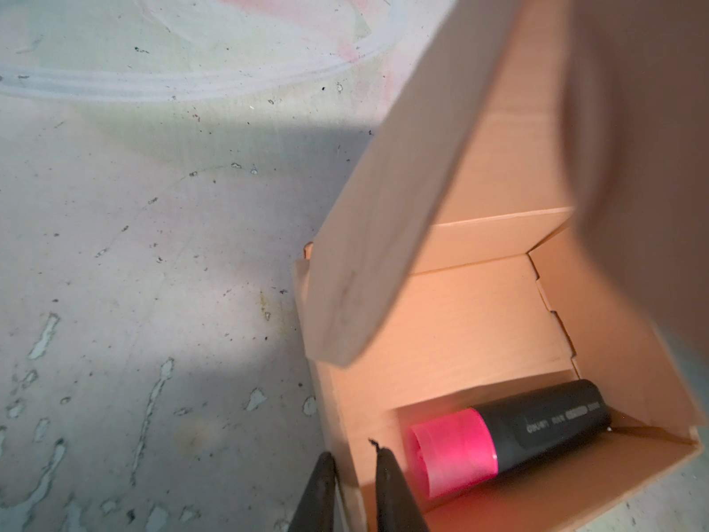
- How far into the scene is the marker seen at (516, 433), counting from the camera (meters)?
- 0.123 meters
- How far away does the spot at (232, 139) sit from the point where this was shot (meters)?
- 0.169 meters
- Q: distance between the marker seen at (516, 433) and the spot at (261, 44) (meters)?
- 0.248 meters
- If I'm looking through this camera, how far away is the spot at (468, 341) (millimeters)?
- 154 millimeters
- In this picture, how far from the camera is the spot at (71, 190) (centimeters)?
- 13.9 centimeters
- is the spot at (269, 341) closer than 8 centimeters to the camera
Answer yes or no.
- No
